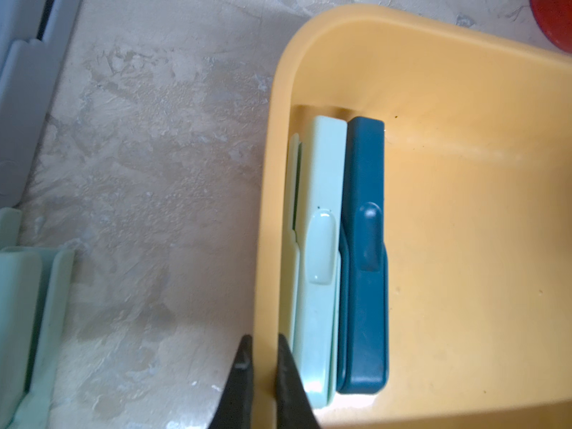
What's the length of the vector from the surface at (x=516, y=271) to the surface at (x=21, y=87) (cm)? Around 34.0cm.
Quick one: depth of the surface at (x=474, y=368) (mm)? Around 183mm.
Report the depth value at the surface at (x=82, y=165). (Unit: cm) Around 12.8cm.
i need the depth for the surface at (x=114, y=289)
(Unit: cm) Around 12.5cm.
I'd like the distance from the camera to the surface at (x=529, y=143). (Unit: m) Around 0.199m.
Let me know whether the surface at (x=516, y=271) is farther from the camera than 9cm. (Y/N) Y.
